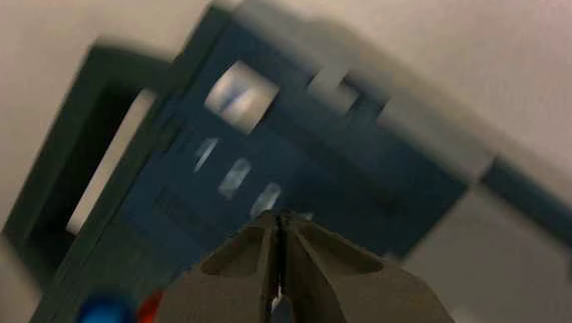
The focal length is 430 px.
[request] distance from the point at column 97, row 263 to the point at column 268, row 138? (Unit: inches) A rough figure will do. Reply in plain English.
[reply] Looks like 4 inches.
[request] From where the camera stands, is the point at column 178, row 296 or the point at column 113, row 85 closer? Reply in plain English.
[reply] The point at column 178, row 296 is closer to the camera.
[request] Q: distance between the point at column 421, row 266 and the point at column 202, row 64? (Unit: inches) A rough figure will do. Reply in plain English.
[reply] I'd say 4 inches.
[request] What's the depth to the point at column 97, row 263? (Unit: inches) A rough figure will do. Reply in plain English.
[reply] Around 7 inches.
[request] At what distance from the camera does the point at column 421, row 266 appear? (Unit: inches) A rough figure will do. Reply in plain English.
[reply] About 6 inches.
